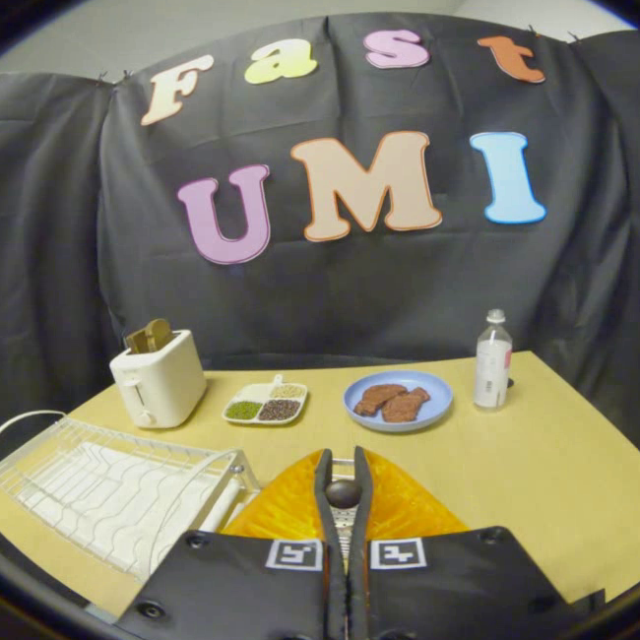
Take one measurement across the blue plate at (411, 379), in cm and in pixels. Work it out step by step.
Real size ≈ 20.3 cm
Edge pixels: (344, 401), (451, 401)
Apparent size = 451 − 344 = 107 px
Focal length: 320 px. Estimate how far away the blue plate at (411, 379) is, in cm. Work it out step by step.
Depth = focal length × real size ÷ apparent size = 320 × 20.3 ÷ 107 = 60.7 cm
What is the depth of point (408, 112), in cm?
67.8
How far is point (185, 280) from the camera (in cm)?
89.0
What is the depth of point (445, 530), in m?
0.073
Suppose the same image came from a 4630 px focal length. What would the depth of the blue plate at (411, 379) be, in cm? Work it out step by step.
Depth = focal length × real size ÷ apparent size = 4630 × 20.3 ÷ 107 = 878.4 cm
